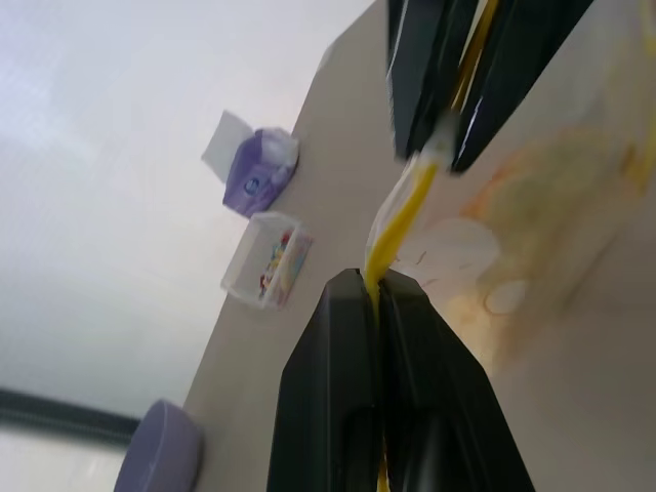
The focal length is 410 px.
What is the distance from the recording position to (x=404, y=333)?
2.69 inches

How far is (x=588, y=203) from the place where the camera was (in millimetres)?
182

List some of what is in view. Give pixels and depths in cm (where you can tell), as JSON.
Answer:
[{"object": "orange snack", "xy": [559, 220], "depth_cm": 18.7}, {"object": "clear plastic bag", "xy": [532, 205]}]

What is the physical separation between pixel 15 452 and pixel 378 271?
846mm

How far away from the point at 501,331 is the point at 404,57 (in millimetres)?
147

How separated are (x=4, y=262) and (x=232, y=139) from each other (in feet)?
1.487

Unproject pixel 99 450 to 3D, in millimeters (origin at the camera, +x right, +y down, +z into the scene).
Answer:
(-403, 359, 705)

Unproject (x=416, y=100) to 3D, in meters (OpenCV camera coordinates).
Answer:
(0.017, -0.028, 0.078)

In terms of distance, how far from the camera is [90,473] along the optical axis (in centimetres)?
69.4

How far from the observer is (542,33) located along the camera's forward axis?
7.0cm

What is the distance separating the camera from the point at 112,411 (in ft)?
2.390

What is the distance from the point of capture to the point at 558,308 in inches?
6.88

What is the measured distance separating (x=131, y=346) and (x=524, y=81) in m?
0.820

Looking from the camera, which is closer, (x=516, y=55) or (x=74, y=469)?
(x=516, y=55)

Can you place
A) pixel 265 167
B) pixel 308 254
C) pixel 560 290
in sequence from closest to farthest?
1. pixel 560 290
2. pixel 308 254
3. pixel 265 167

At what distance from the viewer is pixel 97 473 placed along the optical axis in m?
0.699

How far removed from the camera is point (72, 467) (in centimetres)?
68.4
